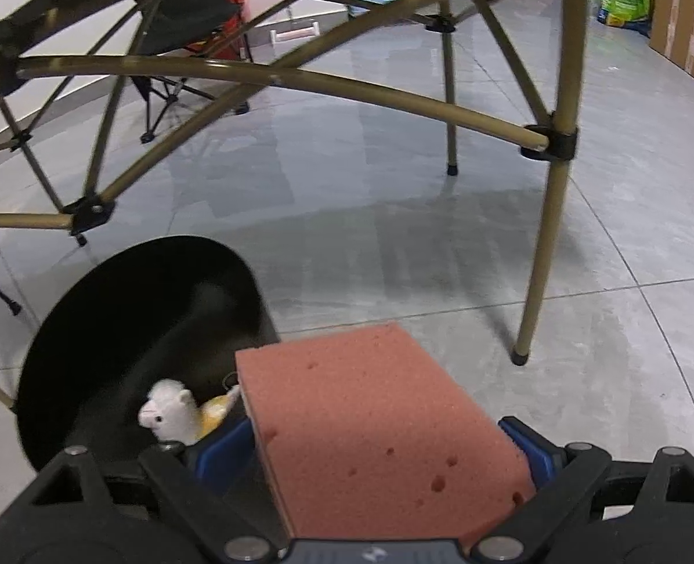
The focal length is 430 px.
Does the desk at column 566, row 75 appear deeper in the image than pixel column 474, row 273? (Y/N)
N
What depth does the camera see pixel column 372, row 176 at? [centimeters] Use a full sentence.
The distance from the camera to pixel column 372, row 176 is 83.9 cm.
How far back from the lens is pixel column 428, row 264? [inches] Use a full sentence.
From the viewpoint of this photo, pixel column 428, row 264 is 25.9 in away.
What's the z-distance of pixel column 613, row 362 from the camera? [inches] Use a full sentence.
From where the picture was taken, pixel column 613, row 362 is about 19.3 in away.
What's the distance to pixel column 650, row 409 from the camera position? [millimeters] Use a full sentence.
Pixel column 650, row 409 is at a depth of 435 mm.
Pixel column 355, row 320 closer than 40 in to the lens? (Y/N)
Y
